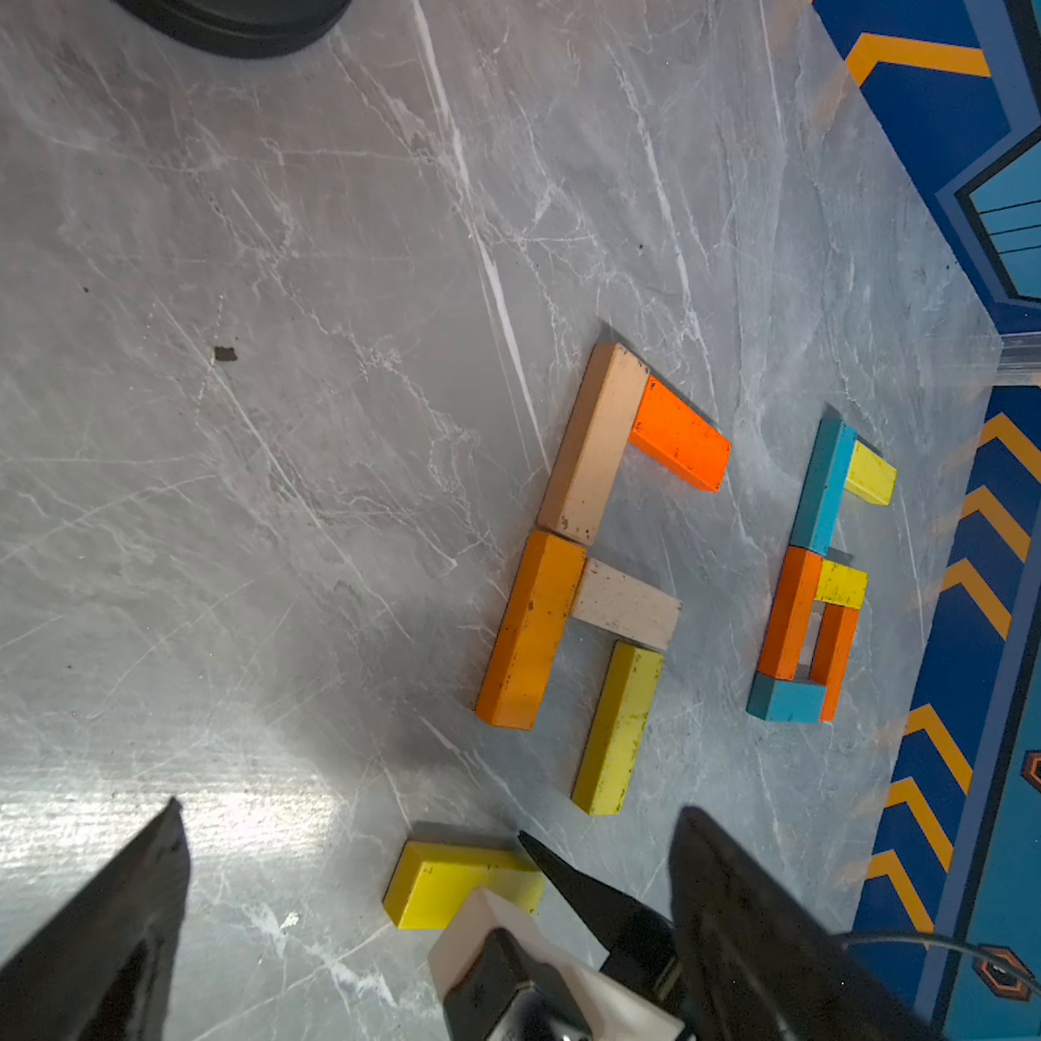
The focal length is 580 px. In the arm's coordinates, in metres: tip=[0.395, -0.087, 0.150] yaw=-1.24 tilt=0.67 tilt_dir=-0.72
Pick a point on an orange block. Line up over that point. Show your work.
Orange block: pixel (680, 444)
Going straight down, the gripper lands at: (220, 615)
Gap right in the image ~ 0.239 m
Gap up in the image ~ 0.050 m
Image right, in the arm's axes = (cos(yaw), sin(yaw)) = (cos(-1.24), sin(-1.24)) = (0.325, -0.946)
Image up, in the arm's axes = (-sin(yaw), cos(yaw)) = (0.946, 0.325)
Move = gap right * image right + gap up * image up = 0.239 * (0.325, -0.946) + 0.050 * (0.946, 0.325) = (0.125, -0.210) m
Target = tip + move = (0.395, -0.087) + (0.125, -0.210) = (0.520, -0.297) m
Distance to move = sqrt(0.125**2 + (-0.210)**2) = 0.244 m
Lined up already (within 0.02 m)? 0.244 >= 0.02, so no
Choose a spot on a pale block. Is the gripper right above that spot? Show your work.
Pale block: pixel (593, 440)
Going straight down, the gripper lands at: (220, 615)
Gap right in the image ~ 0.170 m
Gap up in the image ~ 0.054 m
Image right, in the arm's axes = (cos(yaw), sin(yaw)) = (cos(-1.24), sin(-1.24)) = (0.325, -0.946)
Image up, in the arm's axes = (-sin(yaw), cos(yaw)) = (0.946, 0.325)
Move = gap right * image right + gap up * image up = 0.170 * (0.325, -0.946) + 0.054 * (0.946, 0.325) = (0.106, -0.143) m
Target = tip + move = (0.395, -0.087) + (0.106, -0.143) = (0.501, -0.230) m
Distance to move = sqrt(0.106**2 + (-0.143)**2) = 0.178 m
Lined up (within 0.02 m)? 0.178 >= 0.02, so no
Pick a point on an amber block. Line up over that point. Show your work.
Amber block: pixel (528, 631)
Going straight down, the gripper lands at: (220, 615)
Gap right in the image ~ 0.132 m
Gap up in the image ~ -0.027 m
Image right, in the arm's axes = (cos(yaw), sin(yaw)) = (cos(-1.24), sin(-1.24)) = (0.325, -0.946)
Image up, in the arm's axes = (-sin(yaw), cos(yaw)) = (0.946, 0.325)
Move = gap right * image right + gap up * image up = 0.132 * (0.325, -0.946) + (-0.027) * (0.946, 0.325) = (0.017, -0.134) m
Target = tip + move = (0.395, -0.087) + (0.017, -0.134) = (0.412, -0.221) m
Distance to move = sqrt(0.017**2 + (-0.134)**2) = 0.135 m
Lined up already (within 0.02 m)? 0.135 >= 0.02, so no
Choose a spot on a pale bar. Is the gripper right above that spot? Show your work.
Pale bar: pixel (624, 609)
Going straight down, the gripper lands at: (220, 615)
Gap right in the image ~ 0.200 m
Gap up in the image ~ -0.031 m
Image right, in the arm's axes = (cos(yaw), sin(yaw)) = (cos(-1.24), sin(-1.24)) = (0.325, -0.946)
Image up, in the arm's axes = (-sin(yaw), cos(yaw)) = (0.946, 0.325)
Move = gap right * image right + gap up * image up = 0.200 * (0.325, -0.946) + (-0.031) * (0.946, 0.325) = (0.036, -0.199) m
Target = tip + move = (0.395, -0.087) + (0.036, -0.199) = (0.431, -0.286) m
Distance to move = sqrt(0.036**2 + (-0.199)**2) = 0.202 m
Lined up (within 0.02 m)? 0.202 >= 0.02, so no
